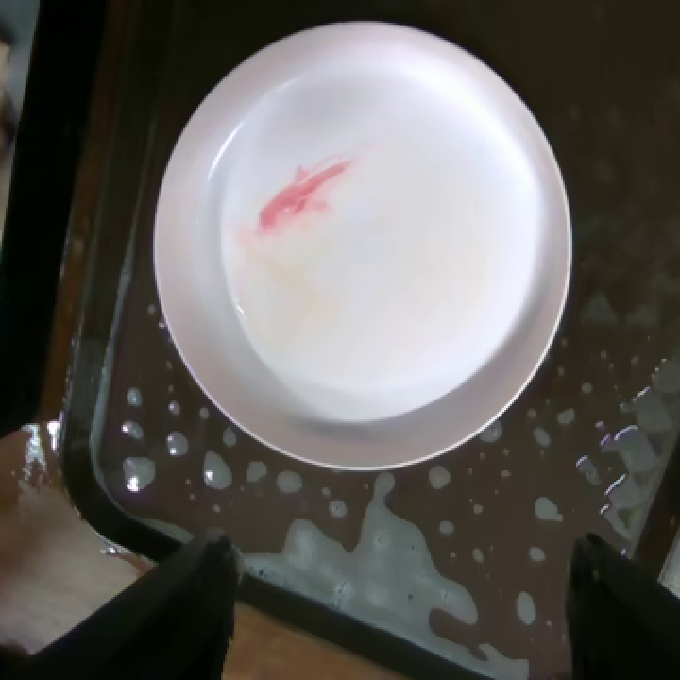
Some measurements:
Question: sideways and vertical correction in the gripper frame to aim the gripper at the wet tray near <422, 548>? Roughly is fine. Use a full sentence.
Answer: To center the wet tray near <422, 548> on the tool axis, the gripper moves 1 centimetre to the right and 14 centimetres down.

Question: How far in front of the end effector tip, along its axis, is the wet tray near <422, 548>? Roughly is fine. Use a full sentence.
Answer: Along the tool axis, the wet tray near <422, 548> sits beyond the tool tip by 15 centimetres.

